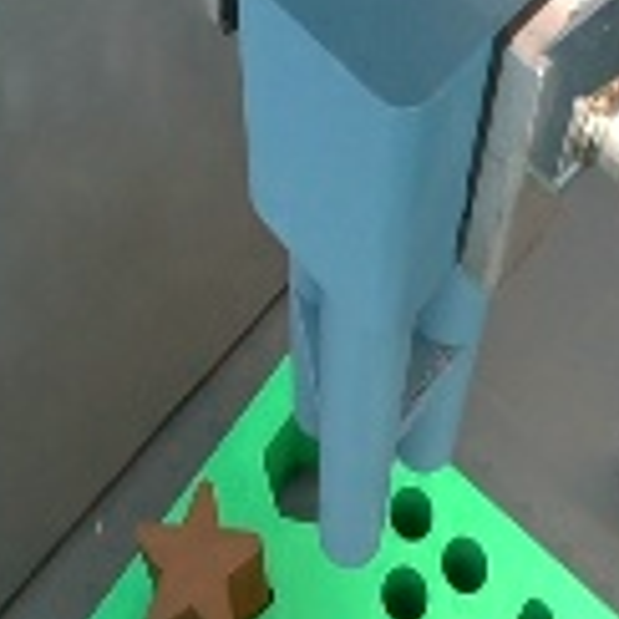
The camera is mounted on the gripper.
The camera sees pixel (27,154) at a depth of 42 cm.
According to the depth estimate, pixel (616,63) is 12 cm from the camera.
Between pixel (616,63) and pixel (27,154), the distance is 36 cm.
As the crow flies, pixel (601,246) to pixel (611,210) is 3 cm.
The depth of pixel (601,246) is 53 cm.
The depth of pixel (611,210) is 55 cm.
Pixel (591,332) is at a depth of 50 cm.
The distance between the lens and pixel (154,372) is 47 cm.
